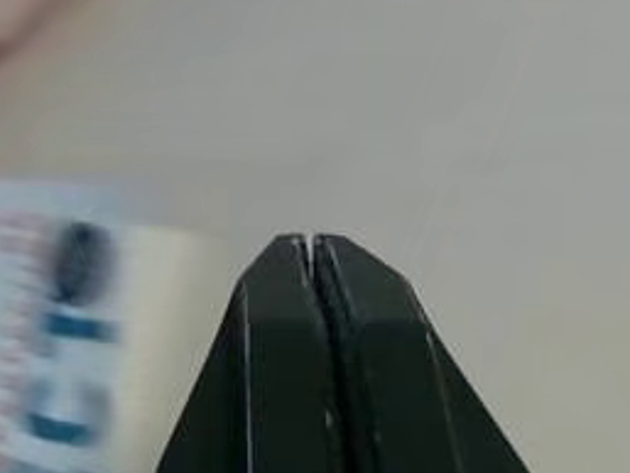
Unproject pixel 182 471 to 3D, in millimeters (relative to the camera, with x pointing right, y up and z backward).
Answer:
(-10, -18, -77)

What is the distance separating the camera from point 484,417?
0.082m

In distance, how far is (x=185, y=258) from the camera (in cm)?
43.5

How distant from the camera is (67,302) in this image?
39.9 cm

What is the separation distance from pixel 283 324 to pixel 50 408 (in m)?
0.330

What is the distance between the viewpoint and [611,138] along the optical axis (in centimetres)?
45.8

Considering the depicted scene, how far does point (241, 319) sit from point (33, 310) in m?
0.336

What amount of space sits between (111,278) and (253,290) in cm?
31.3

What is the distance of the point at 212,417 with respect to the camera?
8.2 centimetres

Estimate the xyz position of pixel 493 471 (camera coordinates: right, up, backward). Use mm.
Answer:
(13, -17, -79)

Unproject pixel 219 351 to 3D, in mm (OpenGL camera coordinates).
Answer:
(-9, -10, -89)

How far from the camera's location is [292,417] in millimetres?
78

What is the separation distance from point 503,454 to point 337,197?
0.372 m

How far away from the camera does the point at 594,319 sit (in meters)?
0.401

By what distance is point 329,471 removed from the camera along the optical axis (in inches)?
2.94

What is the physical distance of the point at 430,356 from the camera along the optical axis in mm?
86
